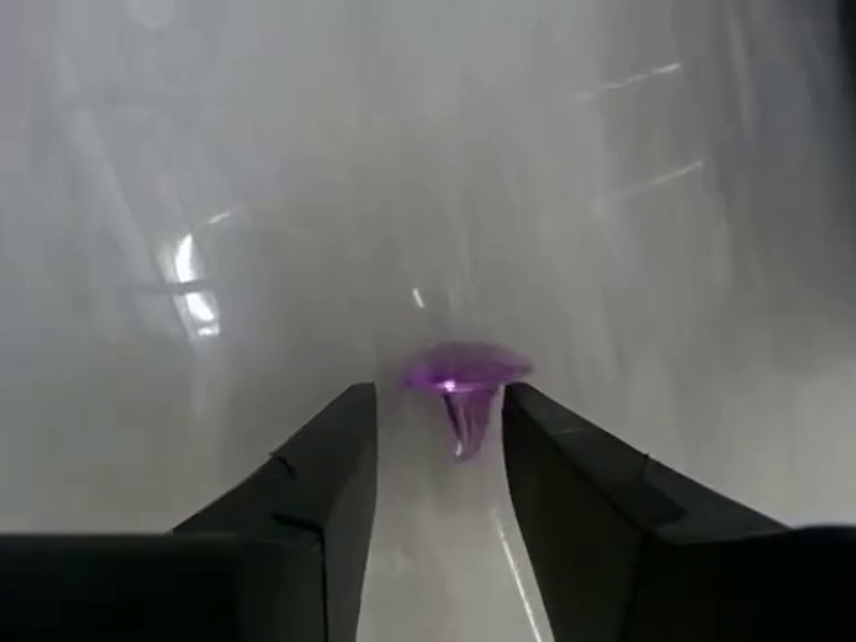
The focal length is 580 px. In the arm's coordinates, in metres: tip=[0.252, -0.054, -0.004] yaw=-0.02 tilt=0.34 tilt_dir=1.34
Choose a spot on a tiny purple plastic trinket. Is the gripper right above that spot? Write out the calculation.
Tiny purple plastic trinket: pixel (459, 386)
Spot straight below the gripper: (453, 414)
Offset right in the picture ≈ 0.001 m
Offset up in the picture ≈ 0.006 m
Picture right, in the arm's axes = (cos(yaw), sin(yaw)) = (cos(-0.02), sin(-0.02)) = (1.000, -0.020)
Picture up, in the arm's axes = (-sin(yaw), cos(yaw)) = (0.020, 1.000)
Move = offset right * picture right + offset up * picture up = 0.001 * (1.000, -0.020) + 0.006 * (0.020, 1.000) = (0.001, 0.006) m
Goal = tip + move = (0.252, -0.054) + (0.001, 0.006) = (0.253, -0.048) m
Distance to move = sqrt(0.001^2 + 0.006^2) = 0.006 m
Lined up (within 0.02 m)? 0.006 < 0.02, so yes
